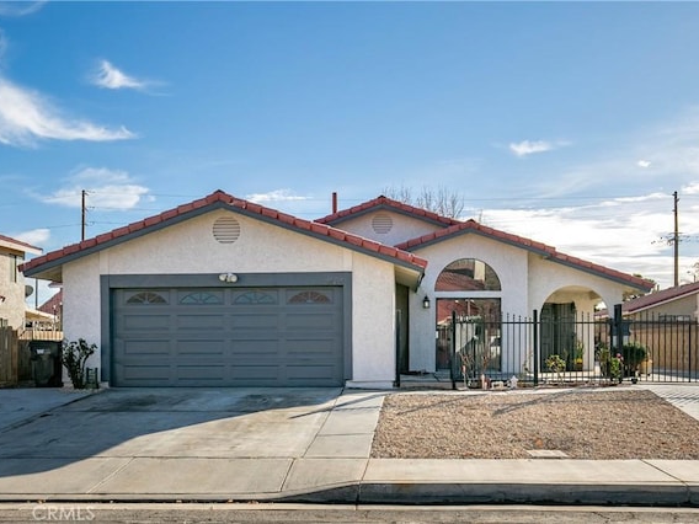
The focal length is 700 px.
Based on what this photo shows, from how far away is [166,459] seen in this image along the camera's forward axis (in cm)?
954

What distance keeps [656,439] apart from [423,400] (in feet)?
13.8

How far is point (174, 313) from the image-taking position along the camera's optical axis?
15.5 meters

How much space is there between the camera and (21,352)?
1742 cm

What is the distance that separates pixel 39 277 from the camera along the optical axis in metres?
16.1

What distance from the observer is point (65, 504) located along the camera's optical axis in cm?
783

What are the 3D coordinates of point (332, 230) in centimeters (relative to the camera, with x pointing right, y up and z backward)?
(-36, 68, -1508)

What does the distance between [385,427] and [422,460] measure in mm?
1936

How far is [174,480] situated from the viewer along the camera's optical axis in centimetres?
861

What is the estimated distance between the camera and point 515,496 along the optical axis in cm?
791

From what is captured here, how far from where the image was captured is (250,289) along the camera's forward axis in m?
15.5

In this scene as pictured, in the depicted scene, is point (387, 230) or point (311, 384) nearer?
point (311, 384)

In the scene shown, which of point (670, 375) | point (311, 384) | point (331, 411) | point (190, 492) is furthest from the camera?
point (670, 375)

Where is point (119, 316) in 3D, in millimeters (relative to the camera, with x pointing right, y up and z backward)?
(-5159, -1231, -15605)

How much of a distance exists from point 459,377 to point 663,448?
21.9 ft

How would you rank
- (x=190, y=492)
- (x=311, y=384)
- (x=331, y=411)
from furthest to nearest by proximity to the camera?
(x=311, y=384) → (x=331, y=411) → (x=190, y=492)

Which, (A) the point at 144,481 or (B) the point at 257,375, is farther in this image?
(B) the point at 257,375

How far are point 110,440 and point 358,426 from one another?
12.7 ft

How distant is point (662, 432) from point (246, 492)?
6.70m

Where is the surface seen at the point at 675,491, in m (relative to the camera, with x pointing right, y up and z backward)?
(3.71, -2.62, -7.95)

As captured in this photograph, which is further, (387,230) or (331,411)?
(387,230)

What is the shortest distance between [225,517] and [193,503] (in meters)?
0.70

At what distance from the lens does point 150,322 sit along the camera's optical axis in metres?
15.5
